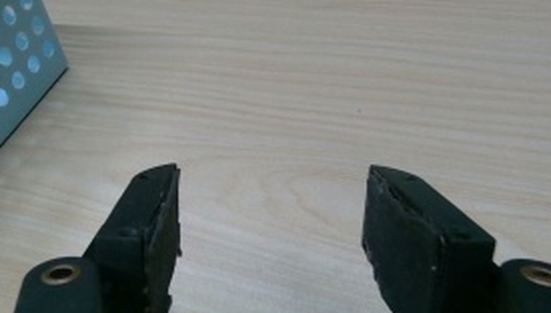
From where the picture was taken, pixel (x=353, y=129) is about 22cm away.
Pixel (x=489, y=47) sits 27cm from the camera.
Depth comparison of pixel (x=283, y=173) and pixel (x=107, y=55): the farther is pixel (x=107, y=55).
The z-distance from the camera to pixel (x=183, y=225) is 19cm.
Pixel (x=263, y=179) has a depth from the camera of 21cm.
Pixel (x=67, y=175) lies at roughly 21cm from the camera.
